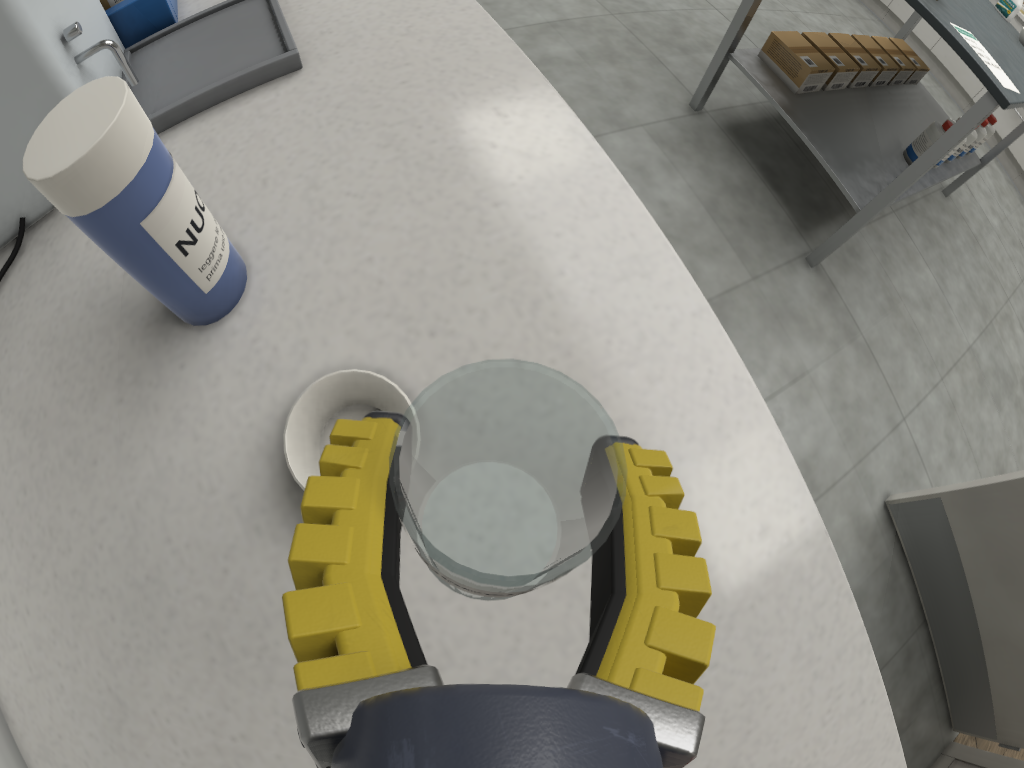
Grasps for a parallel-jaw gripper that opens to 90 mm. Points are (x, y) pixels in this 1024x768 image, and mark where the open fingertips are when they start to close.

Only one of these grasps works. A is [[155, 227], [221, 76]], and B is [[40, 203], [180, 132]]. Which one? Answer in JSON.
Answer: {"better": "B", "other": "misses"}

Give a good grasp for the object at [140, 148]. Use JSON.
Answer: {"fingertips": [[45, 230], [168, 109]]}

